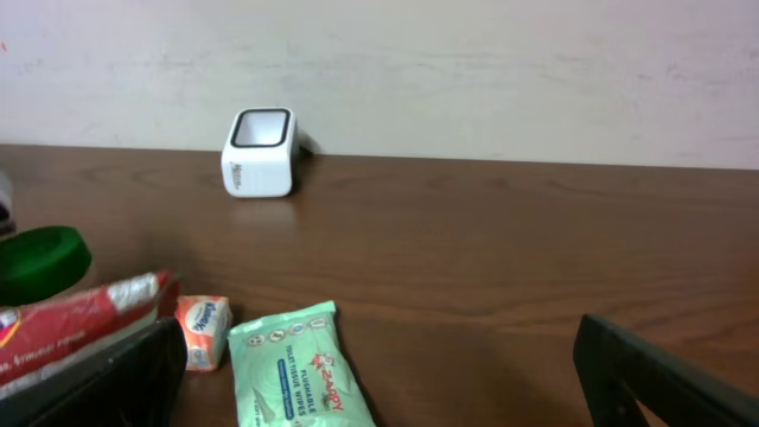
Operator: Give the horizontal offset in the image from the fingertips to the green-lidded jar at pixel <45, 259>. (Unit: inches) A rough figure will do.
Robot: Left by 9 in
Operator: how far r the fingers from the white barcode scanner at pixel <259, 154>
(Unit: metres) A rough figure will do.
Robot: Approx. 0.42 m
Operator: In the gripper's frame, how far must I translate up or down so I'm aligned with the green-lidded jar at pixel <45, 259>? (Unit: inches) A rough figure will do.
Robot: Down by 3 in
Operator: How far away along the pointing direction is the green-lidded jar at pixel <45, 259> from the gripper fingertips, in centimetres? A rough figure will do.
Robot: Approx. 16 cm
